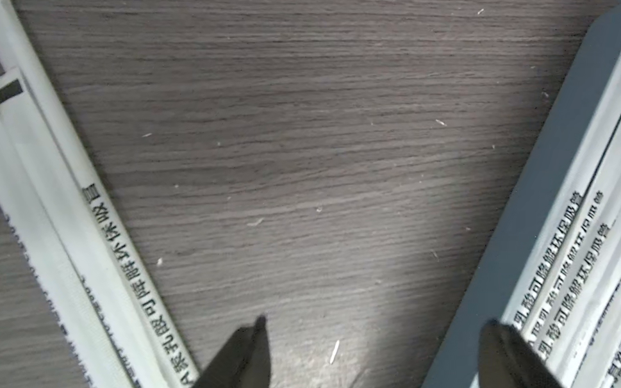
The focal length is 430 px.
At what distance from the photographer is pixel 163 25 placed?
171 millimetres

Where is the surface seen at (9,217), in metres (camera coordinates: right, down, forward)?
(-0.104, 0.006, 0.170)

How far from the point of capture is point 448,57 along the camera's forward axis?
19.2 centimetres

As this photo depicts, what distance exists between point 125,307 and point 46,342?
27 millimetres

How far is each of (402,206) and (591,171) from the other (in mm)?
94

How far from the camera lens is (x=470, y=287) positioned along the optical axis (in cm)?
20.2

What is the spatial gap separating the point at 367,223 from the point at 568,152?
0.092 metres

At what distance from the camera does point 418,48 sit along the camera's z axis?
0.622 ft

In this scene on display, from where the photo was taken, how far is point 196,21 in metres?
0.173

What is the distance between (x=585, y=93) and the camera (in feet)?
0.592

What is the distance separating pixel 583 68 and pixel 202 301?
199mm

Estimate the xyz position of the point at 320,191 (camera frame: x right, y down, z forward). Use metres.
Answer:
(0.005, -0.002, 0.188)

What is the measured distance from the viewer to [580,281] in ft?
0.661

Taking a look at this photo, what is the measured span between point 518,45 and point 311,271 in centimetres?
14.3

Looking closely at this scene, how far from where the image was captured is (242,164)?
0.182 m

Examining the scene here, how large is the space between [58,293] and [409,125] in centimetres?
14.9

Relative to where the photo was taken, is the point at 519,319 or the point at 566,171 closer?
the point at 566,171

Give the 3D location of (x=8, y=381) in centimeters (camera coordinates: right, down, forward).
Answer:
(-10.3, 5.8, 17.7)

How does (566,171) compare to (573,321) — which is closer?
(566,171)

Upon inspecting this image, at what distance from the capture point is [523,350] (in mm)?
77

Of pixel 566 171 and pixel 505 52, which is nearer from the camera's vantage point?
pixel 566 171
